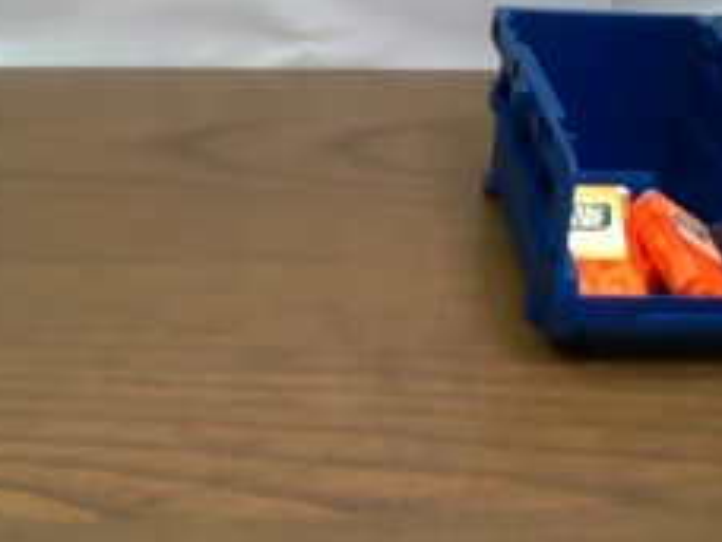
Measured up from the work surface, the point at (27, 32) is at 2.0 cm.
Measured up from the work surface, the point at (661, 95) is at 4.6 cm.
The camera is 24.2 cm above the work surface.
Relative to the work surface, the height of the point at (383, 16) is 3.4 cm.
